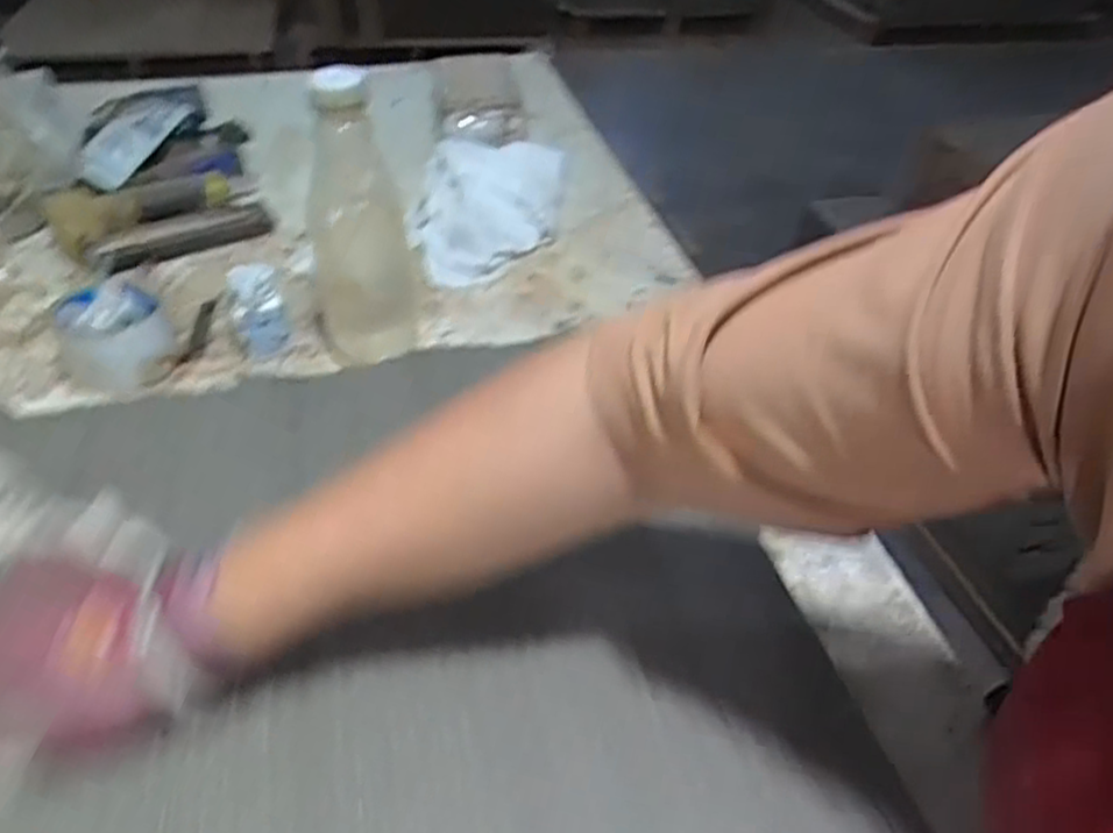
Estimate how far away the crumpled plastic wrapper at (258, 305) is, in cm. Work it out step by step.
Edges: (244, 264), (268, 358)
Physical span ≈ 7.7 cm
Span in pixels = √((268 − 244)² + (358 − 264)²) = 97 px
Focal length ≈ 860 px
Distance = focal length × physical span / span in pixels = 860 × 7.7 / 97 = 68.3 cm
